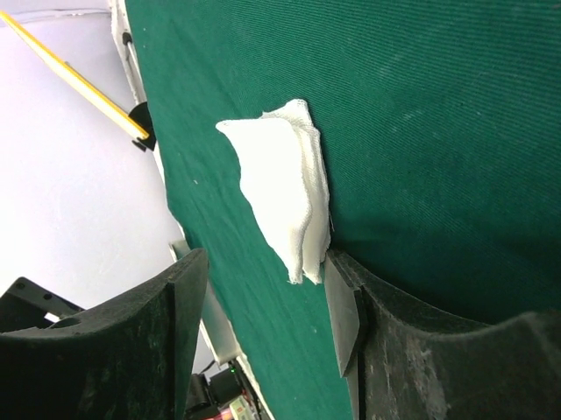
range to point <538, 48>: 5.3 centimetres.
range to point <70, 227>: 79.7 centimetres.
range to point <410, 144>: 8.4 centimetres.
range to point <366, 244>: 11.7 centimetres.
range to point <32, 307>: 39.1 centimetres.
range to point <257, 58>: 14.1 centimetres.
